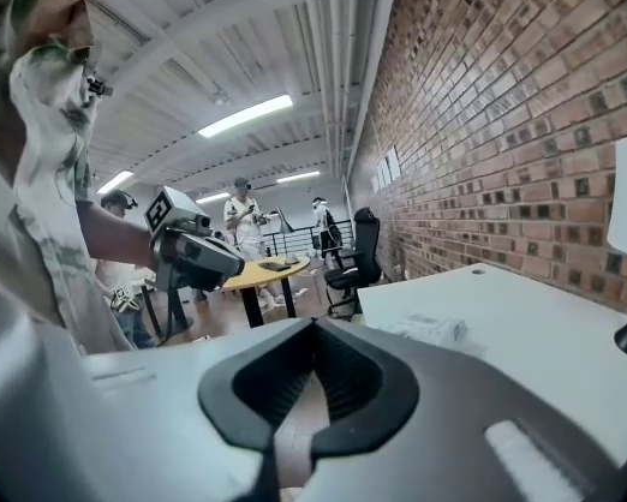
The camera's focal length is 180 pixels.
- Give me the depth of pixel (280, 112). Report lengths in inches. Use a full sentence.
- The distance from the camera to pixel (280, 112) is 86.3 in.
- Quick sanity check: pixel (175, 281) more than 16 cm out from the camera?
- yes
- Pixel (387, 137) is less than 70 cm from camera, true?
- no
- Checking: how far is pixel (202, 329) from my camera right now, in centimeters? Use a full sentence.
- Along the camera's viewing axis, pixel (202, 329) is 199.9 cm out.
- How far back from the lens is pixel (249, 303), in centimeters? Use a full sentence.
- Measured from the camera, pixel (249, 303) is 142.2 cm away.
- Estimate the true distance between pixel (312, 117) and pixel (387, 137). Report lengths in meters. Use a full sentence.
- The straight-line distance between pixel (312, 117) and pixel (387, 137) is 1.997 m.
